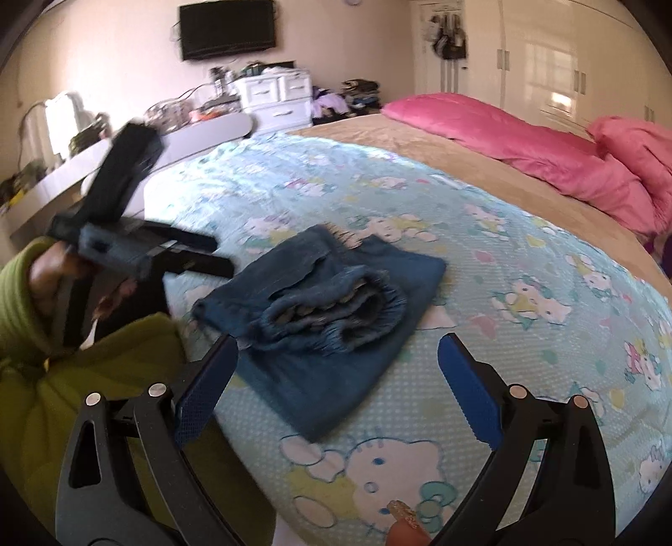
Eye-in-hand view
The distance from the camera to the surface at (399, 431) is 16 cm.
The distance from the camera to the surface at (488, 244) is 34 cm.
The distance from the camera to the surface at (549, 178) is 55 cm.
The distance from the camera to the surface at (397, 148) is 75 cm.
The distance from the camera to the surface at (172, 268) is 14 cm.
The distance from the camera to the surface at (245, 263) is 34 cm.
